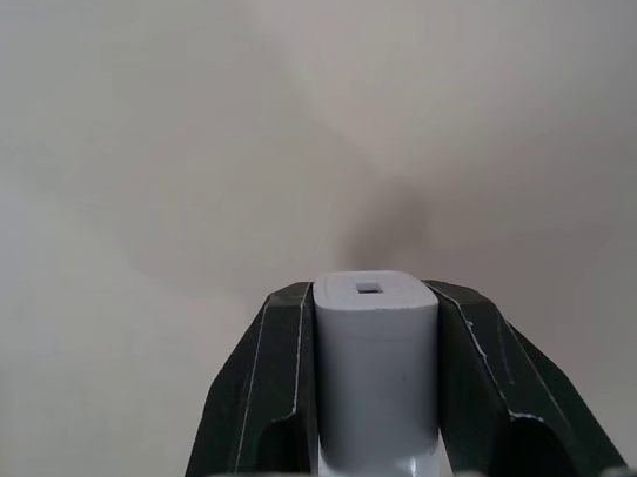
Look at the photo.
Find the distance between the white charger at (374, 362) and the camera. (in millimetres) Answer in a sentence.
Looking through the camera, the white charger at (374, 362) is about 75 mm away.

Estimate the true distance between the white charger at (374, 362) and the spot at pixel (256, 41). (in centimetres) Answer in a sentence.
The direct distance between the white charger at (374, 362) and the spot at pixel (256, 41) works out to 8.8 cm.

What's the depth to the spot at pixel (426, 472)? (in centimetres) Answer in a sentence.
From the viewpoint of this photo, the spot at pixel (426, 472) is 7.9 cm away.

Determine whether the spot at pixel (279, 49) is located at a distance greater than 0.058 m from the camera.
yes

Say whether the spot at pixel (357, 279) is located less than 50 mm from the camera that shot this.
no

